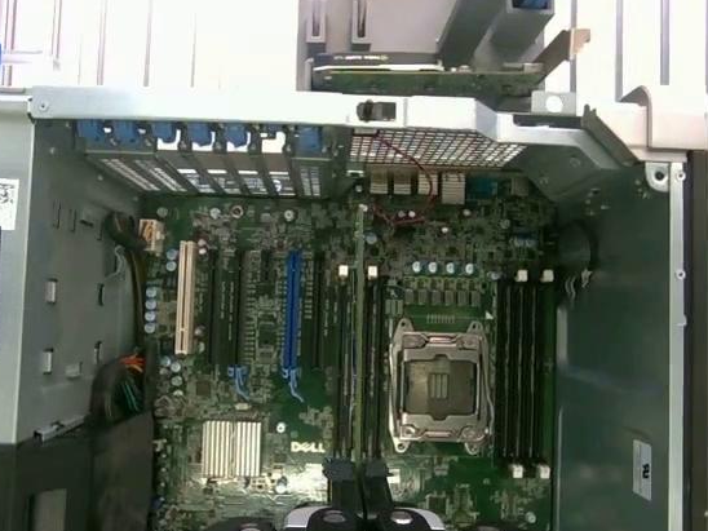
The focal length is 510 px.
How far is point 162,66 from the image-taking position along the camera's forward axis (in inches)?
16.74

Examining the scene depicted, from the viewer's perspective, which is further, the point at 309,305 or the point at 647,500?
the point at 309,305

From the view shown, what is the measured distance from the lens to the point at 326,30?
41.4cm

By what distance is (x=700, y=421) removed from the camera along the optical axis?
0.829 ft

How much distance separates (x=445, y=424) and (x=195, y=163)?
26.2cm

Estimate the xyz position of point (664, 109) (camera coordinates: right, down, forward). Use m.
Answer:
(0.158, -0.079, 0.267)

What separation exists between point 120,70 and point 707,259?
0.437 m

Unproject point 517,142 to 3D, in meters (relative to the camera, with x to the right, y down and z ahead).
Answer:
(0.087, -0.065, 0.278)

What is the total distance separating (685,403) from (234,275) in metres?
0.299

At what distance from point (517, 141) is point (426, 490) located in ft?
0.873

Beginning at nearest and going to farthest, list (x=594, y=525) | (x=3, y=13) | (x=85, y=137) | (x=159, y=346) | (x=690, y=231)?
(x=690, y=231) < (x=85, y=137) < (x=594, y=525) < (x=159, y=346) < (x=3, y=13)

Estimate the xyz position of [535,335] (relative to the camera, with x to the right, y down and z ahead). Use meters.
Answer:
(0.142, 0.055, 0.403)

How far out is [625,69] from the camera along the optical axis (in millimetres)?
451

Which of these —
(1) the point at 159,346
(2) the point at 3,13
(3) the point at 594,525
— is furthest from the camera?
(2) the point at 3,13

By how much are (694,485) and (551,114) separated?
20.1cm

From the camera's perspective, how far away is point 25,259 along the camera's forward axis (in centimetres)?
24.7

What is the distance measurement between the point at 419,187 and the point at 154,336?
0.232m

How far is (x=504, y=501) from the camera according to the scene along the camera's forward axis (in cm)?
39.1

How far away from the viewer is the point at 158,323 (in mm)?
387

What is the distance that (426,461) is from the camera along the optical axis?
390 millimetres

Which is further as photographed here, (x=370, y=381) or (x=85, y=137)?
(x=370, y=381)

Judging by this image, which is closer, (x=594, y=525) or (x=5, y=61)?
(x=5, y=61)

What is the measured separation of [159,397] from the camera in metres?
0.384
